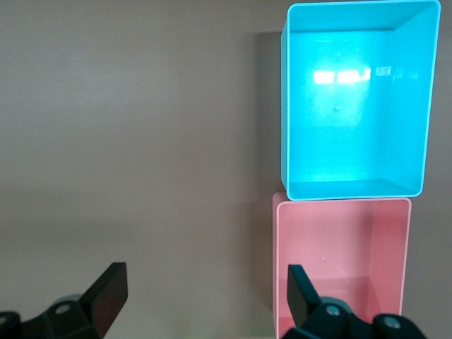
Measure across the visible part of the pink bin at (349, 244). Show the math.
Real span ≈ 25.2 cm
Edges: (273, 265), (405, 265)
Span in the image = 405 − 273 = 132 px
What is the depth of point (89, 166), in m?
0.56
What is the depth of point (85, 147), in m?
0.56
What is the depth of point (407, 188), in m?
0.48
